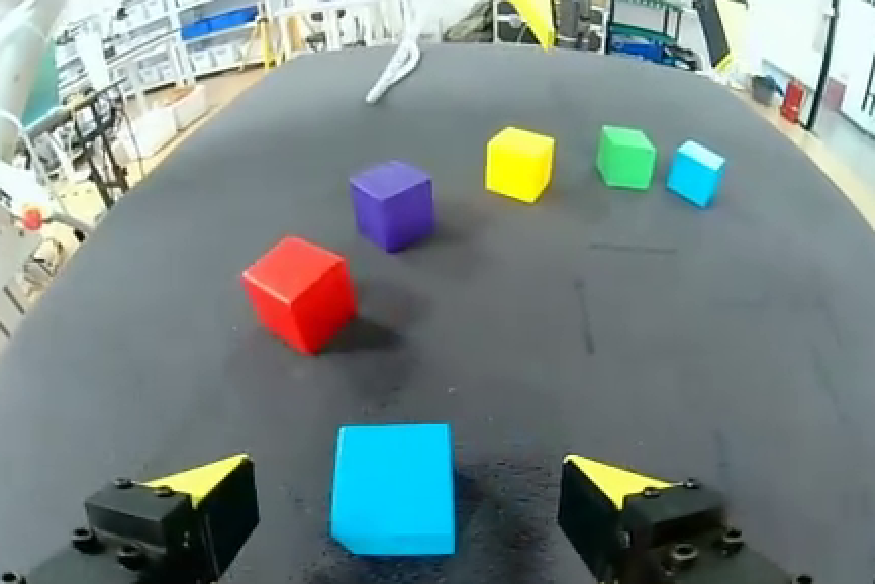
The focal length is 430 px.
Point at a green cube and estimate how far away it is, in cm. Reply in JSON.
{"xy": [627, 156], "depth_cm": 22.8}
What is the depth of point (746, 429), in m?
0.13
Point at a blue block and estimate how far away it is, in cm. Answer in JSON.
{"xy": [395, 469], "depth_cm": 9.4}
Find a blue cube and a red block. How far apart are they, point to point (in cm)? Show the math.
Blue cube: at (696, 174), depth ≈ 22.1 cm
Red block: at (300, 285), depth ≈ 14.8 cm
Difference in the image plane ≈ 23.2 cm
Depth difference = 22.1 − 14.8 = 7.3 cm
Distance = √(difference in the image plane² + depth difference²) = √(23.2² + 7.3²) = 24.3 cm
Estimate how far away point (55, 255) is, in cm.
157.3
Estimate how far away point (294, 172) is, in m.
0.27
